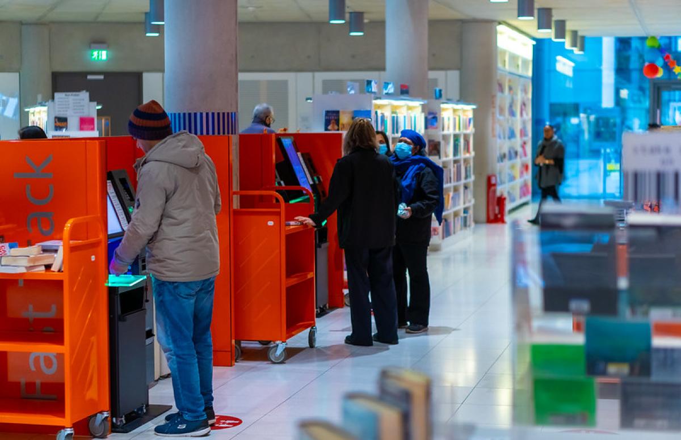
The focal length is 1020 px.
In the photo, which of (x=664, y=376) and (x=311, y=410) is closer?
(x=664, y=376)

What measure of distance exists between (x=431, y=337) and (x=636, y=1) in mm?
10099

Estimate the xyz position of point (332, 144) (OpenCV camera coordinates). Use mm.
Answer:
(-68, -675, 9070)

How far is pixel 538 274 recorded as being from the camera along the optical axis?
7.57ft

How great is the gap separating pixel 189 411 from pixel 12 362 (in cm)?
92

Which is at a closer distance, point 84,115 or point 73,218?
point 73,218

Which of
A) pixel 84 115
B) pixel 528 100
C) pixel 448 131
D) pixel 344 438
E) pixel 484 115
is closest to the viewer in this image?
pixel 344 438

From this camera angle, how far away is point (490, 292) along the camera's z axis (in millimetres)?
9891

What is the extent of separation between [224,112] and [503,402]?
3000 mm

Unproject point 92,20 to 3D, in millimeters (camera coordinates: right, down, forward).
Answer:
(-4407, -3549, 18109)

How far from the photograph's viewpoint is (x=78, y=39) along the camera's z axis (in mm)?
18344

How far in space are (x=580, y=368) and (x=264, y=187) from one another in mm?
5428

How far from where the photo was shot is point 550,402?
2.29 meters

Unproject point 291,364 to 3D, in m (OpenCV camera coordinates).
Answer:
(-0.32, 0.96, 6.78)

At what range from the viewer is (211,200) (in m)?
5.11

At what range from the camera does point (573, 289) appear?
7.52ft

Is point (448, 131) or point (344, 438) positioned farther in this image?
point (448, 131)

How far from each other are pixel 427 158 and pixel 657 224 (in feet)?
17.7

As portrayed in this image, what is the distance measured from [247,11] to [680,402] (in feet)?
50.4

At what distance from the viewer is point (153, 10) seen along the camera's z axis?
14.0 m

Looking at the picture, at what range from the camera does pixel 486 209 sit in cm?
1781

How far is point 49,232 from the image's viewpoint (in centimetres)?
502

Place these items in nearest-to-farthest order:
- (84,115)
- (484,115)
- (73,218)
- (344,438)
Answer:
(344,438)
(73,218)
(84,115)
(484,115)
